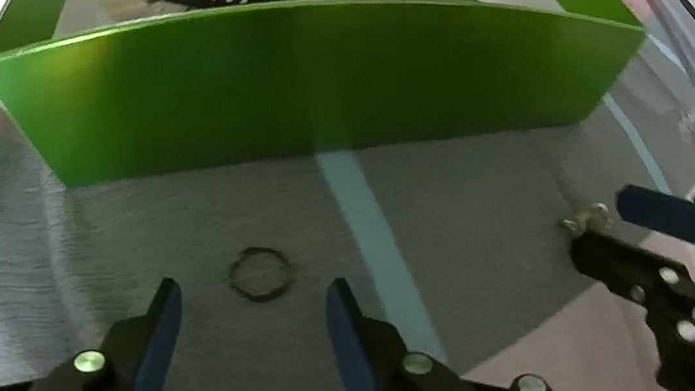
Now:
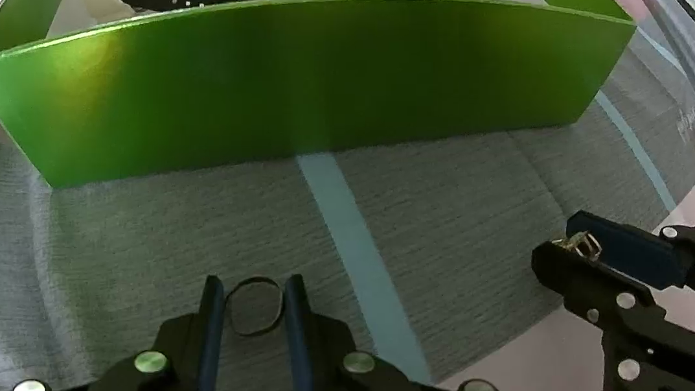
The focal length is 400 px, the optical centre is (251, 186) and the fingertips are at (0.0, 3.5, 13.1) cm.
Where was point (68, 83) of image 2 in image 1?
[83, 81]
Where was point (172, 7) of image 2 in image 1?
[187, 0]
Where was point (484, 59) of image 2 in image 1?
[504, 62]
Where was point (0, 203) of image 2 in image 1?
[11, 202]
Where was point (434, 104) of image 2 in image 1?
[453, 104]
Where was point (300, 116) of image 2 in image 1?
[317, 115]
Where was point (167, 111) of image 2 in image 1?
[189, 110]
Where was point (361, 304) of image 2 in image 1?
[382, 297]
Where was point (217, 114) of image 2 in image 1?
[240, 113]
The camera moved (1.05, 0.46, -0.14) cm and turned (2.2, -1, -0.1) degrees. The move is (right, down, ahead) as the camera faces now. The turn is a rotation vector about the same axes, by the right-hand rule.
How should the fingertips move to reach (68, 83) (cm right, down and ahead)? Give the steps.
Same point in image 1: (83, 81)
Lens distortion: too large to triangulate
Depth ≈ 11.1 cm
Right of the camera ≈ -5.7 cm
Down from the camera ≈ -3.2 cm
From the fingertips = (right, down, depth) - fingertips = (-5.7, -3.2, 11.1) - (0.0, 3.5, 13.1) = (-5.7, -6.7, -2.0) cm
Is that point where the fingertips would close? no
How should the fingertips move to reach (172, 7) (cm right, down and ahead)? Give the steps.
Same point in image 1: (187, 0)
Lens distortion: large, but it has little effect on this depth
With the camera's turn undone = (187, 0) rotated by (-2.2, 1, 0.1) degrees = (195, 19)
Disparity in x = 195 - 172 = 23 px
Pixels from centre = 195 - 251 = -56 px
Depth = (focal length · move right - pixels from centre · move ahead) / disparity = (400 · 1.05 - (-56) · (-0.14)) / 23 = (420 - 7.84) / 23 = 412.16 / 23 = 17.9 cm
Right of the camera ≈ -3.9 cm
Down from the camera ≈ -8.8 cm
From the fingertips = (right, down, depth) - fingertips = (-3.9, -8.8, 17.9) - (0.0, 3.5, 13.1) = (-3.9, -12.3, 4.8) cm
Is that point where the fingertips would close? no
